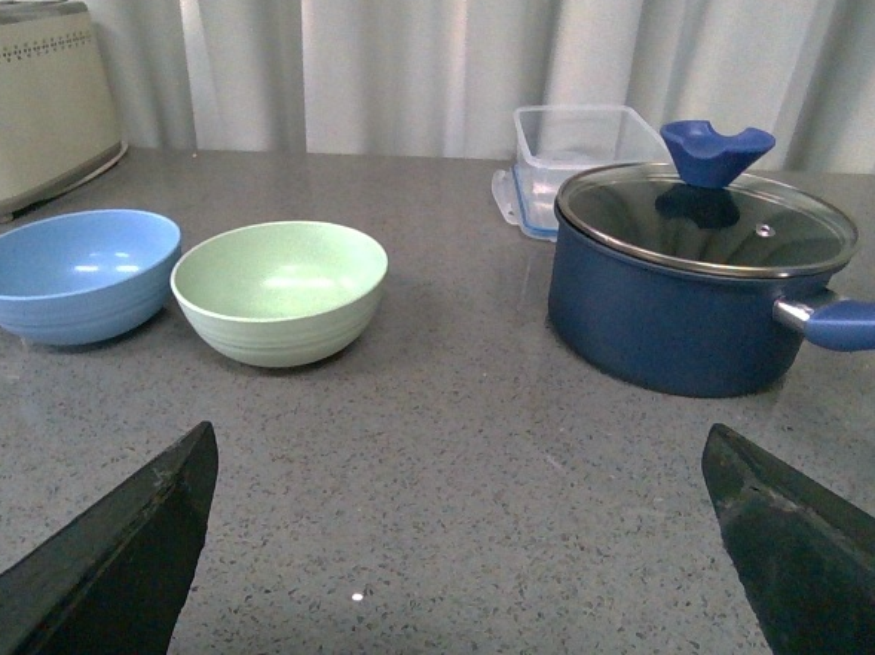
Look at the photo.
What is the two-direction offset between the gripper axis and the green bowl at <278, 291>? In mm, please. The alignment correction needed for the green bowl at <278, 291> in the gripper's frame is 98 mm left and 138 mm down.
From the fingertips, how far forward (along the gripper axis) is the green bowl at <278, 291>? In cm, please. Approx. 30 cm.
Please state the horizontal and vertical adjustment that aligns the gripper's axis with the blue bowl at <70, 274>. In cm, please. To line the gripper up with the blue bowl at <70, 274> in its own frame, it should move 26 cm left and 13 cm down.
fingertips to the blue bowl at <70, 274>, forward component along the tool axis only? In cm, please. Something like 32 cm.
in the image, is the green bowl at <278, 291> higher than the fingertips Yes.
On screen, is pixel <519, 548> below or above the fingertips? Pixel <519, 548> appears below the fingertips in the photo.
